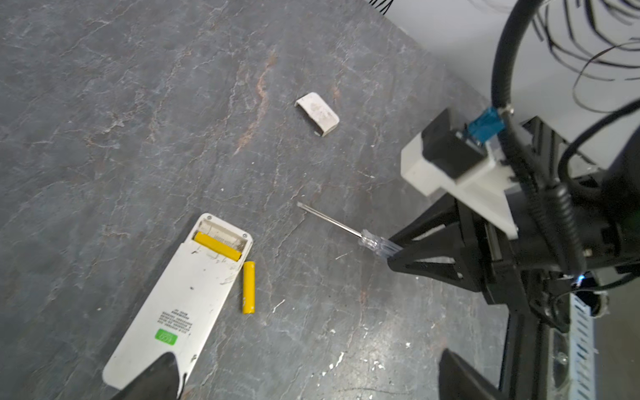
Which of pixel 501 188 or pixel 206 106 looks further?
pixel 206 106

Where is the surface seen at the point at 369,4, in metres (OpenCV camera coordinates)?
(0.094, -0.352, 0.552)

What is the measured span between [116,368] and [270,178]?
0.661 ft

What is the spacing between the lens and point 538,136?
565mm

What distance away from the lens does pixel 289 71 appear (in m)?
0.396

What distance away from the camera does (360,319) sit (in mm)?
285

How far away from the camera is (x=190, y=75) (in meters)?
0.333

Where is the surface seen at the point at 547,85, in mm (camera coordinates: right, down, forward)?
(428, -202, 552)

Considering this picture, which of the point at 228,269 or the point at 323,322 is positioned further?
the point at 323,322

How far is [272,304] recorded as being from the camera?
0.853 feet

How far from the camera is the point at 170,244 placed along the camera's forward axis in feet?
0.818

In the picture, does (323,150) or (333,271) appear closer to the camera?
(333,271)

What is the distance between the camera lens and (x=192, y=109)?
31.5cm

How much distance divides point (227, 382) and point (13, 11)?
1.352 ft

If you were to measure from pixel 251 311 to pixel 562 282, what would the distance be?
420 mm

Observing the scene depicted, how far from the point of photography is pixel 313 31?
45.4cm
